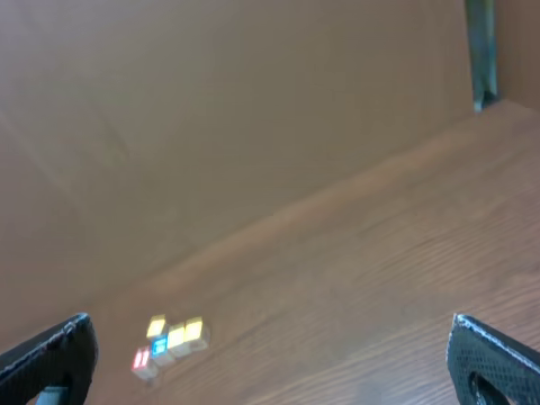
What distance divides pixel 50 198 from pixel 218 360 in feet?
1.415

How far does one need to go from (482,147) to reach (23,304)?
39.24 inches

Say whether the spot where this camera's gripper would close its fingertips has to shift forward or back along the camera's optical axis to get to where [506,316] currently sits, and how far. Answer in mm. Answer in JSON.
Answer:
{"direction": "forward", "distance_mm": 340}

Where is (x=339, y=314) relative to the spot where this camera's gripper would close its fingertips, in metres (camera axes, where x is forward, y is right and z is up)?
(0.441, 0.102, -0.130)

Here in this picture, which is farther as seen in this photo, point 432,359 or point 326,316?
point 326,316

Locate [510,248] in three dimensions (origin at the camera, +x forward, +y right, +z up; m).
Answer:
(0.500, 0.332, -0.063)

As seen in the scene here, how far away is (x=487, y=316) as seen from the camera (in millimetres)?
445

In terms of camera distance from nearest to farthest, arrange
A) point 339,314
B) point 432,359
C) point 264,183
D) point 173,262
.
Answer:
point 432,359 → point 339,314 → point 264,183 → point 173,262

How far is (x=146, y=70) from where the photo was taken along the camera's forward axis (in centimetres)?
59.6

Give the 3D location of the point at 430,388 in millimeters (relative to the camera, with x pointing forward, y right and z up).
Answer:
(413, 183, -212)

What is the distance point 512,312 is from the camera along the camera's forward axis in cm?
43.7

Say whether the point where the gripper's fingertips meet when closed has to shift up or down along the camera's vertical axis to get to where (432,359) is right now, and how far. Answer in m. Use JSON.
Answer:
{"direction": "down", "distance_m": 0.153}

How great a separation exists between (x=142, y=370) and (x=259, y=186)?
1.291 feet

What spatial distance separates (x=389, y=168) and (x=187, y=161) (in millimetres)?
404

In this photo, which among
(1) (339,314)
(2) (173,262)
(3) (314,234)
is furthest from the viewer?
(2) (173,262)

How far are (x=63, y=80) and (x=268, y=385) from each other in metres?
0.557

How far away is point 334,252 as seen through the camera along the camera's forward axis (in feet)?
2.068

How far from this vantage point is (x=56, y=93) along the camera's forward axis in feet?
1.919

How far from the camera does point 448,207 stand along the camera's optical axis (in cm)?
60.2

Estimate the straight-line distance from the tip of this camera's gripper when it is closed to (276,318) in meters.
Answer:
0.504

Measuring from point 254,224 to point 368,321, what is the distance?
35.0 cm

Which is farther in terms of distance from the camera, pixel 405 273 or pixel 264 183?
pixel 264 183

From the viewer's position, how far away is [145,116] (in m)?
0.635

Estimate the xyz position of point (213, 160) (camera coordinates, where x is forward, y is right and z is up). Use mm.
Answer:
(704, -109, 81)

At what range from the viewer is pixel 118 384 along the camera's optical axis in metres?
0.608

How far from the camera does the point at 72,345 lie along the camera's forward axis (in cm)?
8.4

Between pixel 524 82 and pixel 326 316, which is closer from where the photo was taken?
pixel 326 316
